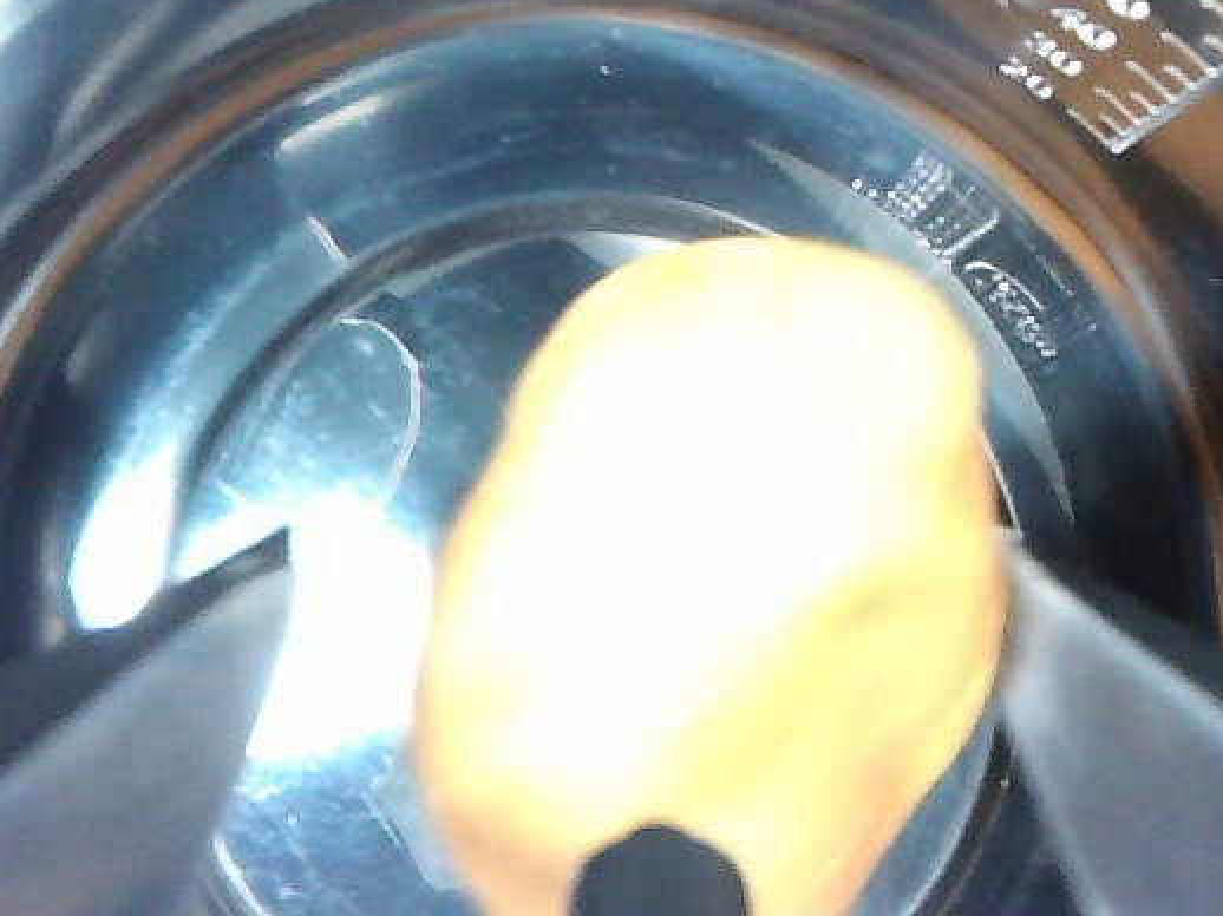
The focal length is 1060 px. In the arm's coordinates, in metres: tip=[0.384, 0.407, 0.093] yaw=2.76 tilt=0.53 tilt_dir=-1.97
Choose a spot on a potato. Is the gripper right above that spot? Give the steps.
Potato: at (718, 574)
Spot straight below the gripper: (641, 552)
Error right in the picture ≈ 0.007 m
Error up in the picture ≈ -0.001 m
Picture right, in the arm's axes = (cos(yaw), sin(yaw)) = (cos(2.76), sin(2.76)) = (-0.928, 0.372)
Picture up, in the arm's axes = (-sin(yaw), cos(yaw)) = (-0.372, -0.928)
Move = error right * picture right + error up * picture up = 0.007 * (-0.928, 0.372) + (-0.001) * (-0.372, -0.928) = (-0.006, 0.004) m
New position = tip + move = (0.384, 0.407) + (-0.006, 0.004) = (0.378, 0.411) m
Length of the move = sqrt((-0.006)^2 + 0.004^2) = 0.007 m
Lined up (within 0.02 m)? 0.007 < 0.02, so yes
